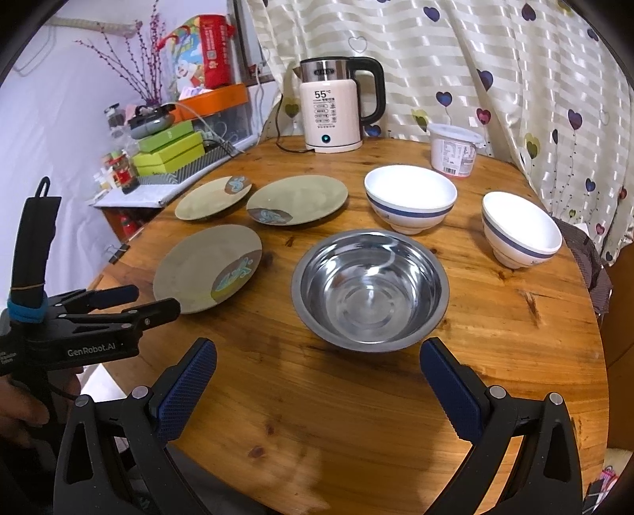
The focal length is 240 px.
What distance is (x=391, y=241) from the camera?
224 mm

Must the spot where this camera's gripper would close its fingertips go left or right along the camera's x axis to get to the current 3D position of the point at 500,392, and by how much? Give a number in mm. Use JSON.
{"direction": "right", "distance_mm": 62}

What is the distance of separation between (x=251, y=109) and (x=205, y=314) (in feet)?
2.697

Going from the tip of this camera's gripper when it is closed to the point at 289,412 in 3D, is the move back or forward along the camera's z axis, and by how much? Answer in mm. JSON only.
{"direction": "forward", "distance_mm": 30}

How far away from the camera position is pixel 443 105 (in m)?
0.496

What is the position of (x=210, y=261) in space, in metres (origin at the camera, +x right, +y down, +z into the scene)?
(-0.134, -0.010, 0.288)

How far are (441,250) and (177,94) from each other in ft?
3.075

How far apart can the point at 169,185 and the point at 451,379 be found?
0.713 metres

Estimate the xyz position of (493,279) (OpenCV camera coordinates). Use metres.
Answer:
(0.195, 0.011, 0.218)

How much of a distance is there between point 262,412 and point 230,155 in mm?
694

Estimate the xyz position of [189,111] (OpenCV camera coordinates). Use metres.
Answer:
(-0.409, -0.507, 0.584)

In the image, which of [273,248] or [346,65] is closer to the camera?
[273,248]

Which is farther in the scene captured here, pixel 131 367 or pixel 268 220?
pixel 268 220

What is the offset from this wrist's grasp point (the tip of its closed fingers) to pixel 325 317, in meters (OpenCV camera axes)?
(0.006, 0.003, 0.068)

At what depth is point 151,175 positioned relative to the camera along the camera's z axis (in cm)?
57.9

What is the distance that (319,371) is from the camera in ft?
0.596

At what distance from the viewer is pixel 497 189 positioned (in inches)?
14.13

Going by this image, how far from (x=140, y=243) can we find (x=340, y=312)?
388mm

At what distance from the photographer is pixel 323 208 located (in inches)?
12.77

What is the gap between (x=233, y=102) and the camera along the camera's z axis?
63.6 centimetres

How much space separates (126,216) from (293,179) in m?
0.949

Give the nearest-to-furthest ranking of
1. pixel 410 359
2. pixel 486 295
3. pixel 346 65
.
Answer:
pixel 410 359, pixel 486 295, pixel 346 65

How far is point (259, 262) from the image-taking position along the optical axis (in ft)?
0.855

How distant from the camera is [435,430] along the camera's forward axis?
0.434ft

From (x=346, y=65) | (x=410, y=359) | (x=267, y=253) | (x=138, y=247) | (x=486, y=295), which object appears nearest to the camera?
(x=410, y=359)

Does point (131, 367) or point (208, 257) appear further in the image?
point (208, 257)

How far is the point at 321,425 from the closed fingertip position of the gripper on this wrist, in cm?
7.9
